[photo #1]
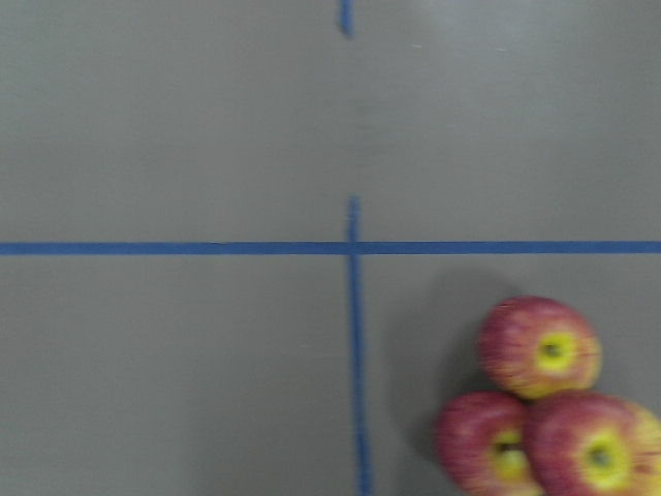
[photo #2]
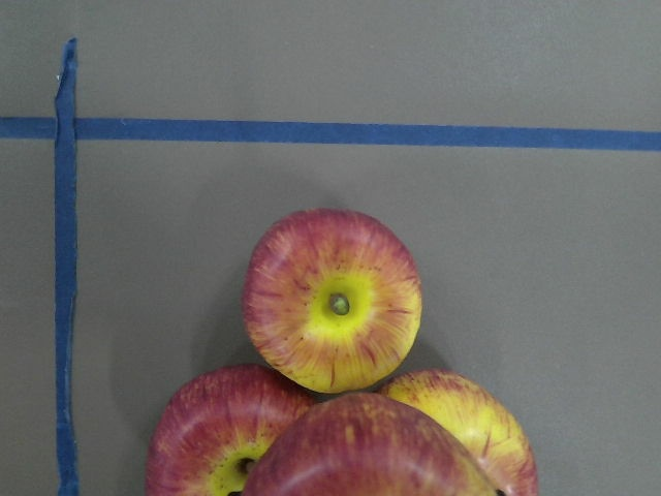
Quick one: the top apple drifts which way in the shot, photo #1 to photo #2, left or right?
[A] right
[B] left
[B] left
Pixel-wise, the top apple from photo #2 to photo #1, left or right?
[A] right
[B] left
[A] right
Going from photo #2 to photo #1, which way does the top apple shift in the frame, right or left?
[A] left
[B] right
[B] right
